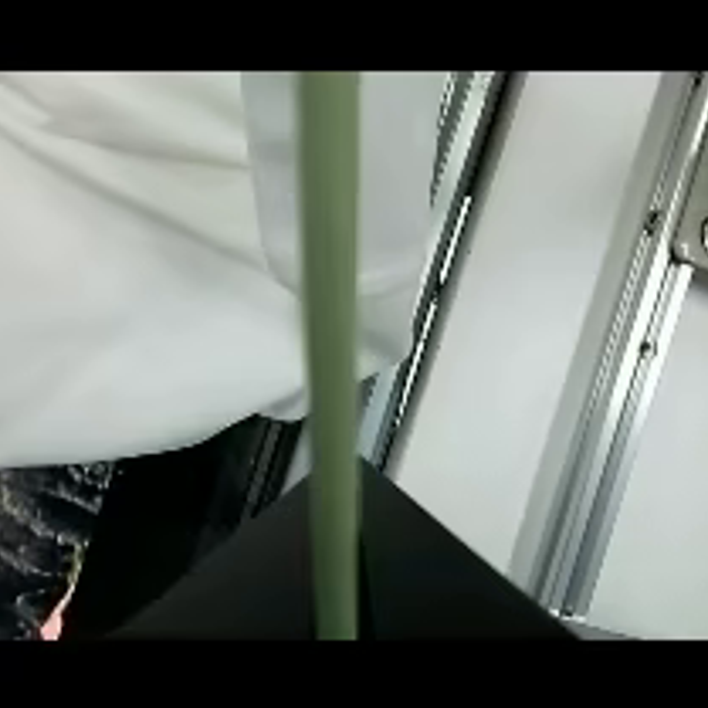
Q1. what depth is the spot at x=225, y=218 at
(Unit: centimeters) Digits only.
A1. 30.0

Q2. Is the spot at x=567, y=279 at less than 20 cm from the camera? Return a boolean.
A2. False

Q3. Distance of the spot at x=577, y=316 from the lens (centimeters)? Digits only.
A3. 34.9

Q4. distance from the spot at x=577, y=316 to the spot at x=225, y=218 (centimeters)? Digits only.
A4. 15.4

Q5. Give an estimate of the distance between the spot at x=679, y=181 and the spot at x=110, y=391. (Unit: centimeters) Digits only.
A5. 24.4

